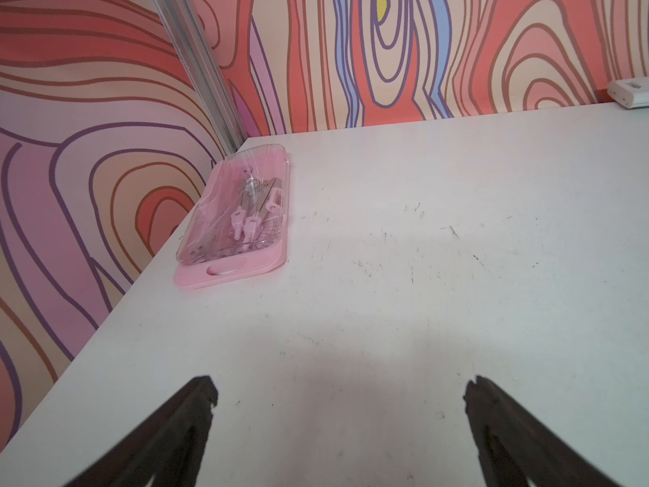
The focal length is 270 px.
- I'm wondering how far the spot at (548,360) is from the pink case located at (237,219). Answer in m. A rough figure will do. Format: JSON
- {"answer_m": 0.28}
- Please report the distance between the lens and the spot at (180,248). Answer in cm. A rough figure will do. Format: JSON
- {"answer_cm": 29}
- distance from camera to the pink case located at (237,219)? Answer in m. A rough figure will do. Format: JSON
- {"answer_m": 0.29}
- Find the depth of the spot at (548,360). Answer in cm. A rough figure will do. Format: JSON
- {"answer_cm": 16}
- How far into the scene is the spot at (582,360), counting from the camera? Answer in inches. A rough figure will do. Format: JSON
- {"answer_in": 6}
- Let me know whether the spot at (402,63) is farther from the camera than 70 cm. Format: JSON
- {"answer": false}
